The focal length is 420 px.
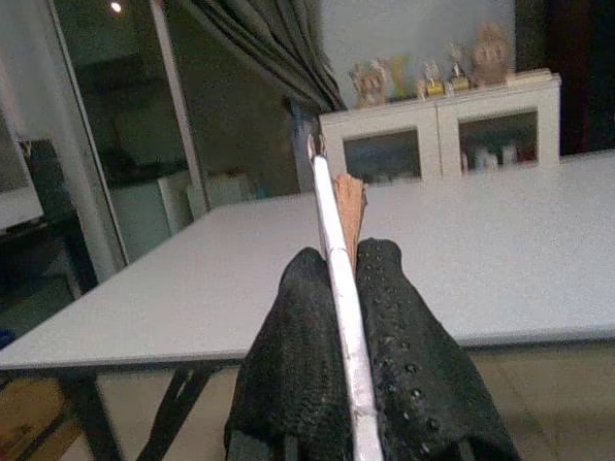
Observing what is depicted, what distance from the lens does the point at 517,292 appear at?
40.0cm

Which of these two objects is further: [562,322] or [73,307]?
[73,307]

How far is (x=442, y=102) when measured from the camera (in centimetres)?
133.6

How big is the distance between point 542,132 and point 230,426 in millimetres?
1522

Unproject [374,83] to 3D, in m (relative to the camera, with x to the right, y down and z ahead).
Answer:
(0.251, -0.555, 1.576)

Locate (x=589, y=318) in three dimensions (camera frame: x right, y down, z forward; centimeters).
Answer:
(23.2, 7.2, 34.0)

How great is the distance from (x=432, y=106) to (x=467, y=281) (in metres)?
1.034

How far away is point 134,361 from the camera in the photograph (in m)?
0.401

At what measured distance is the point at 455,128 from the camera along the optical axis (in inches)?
53.29

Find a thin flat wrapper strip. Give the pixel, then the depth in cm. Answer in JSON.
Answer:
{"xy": [334, 248], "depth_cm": 8.8}

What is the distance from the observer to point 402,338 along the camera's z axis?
0.065 meters

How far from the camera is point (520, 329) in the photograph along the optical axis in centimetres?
33.8

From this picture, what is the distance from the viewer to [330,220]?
0.320 feet

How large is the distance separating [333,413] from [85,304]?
0.602 meters

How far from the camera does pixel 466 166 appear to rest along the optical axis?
4.673ft

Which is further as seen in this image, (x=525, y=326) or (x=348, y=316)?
(x=525, y=326)

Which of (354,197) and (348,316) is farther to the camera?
(354,197)
